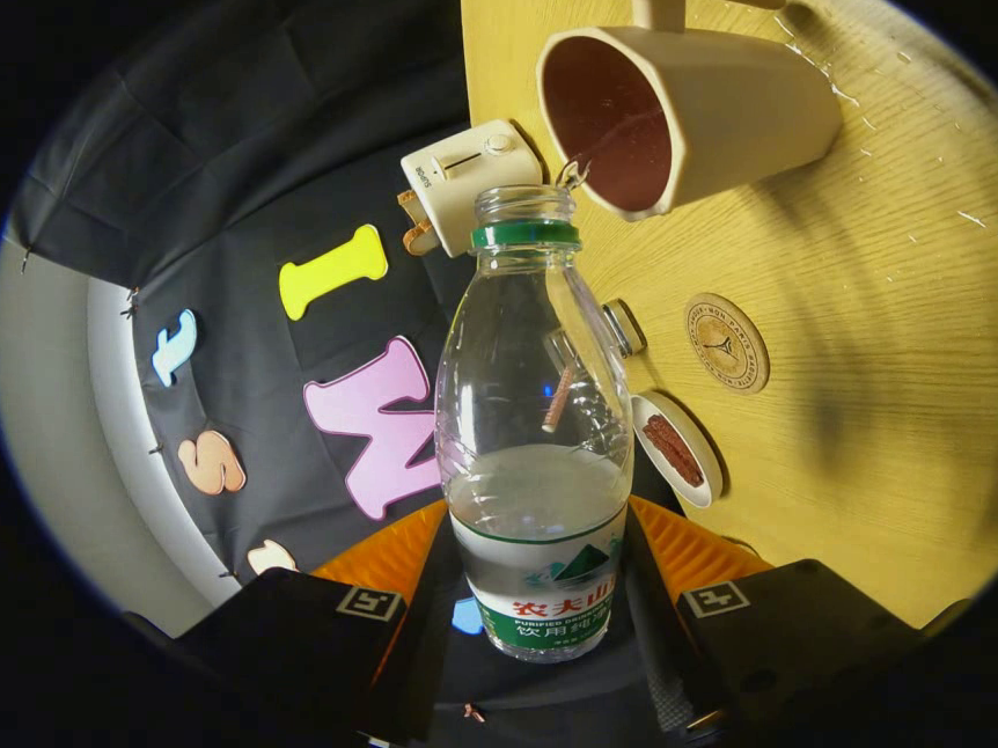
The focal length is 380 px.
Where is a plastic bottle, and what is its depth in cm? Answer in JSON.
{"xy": [536, 424], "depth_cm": 9.9}
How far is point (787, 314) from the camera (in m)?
0.214
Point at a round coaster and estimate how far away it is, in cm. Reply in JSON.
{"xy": [726, 342], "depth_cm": 29.6}
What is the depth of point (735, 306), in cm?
26.3
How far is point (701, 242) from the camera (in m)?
0.263
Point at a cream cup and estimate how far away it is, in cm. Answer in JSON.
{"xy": [710, 111], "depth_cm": 7.4}
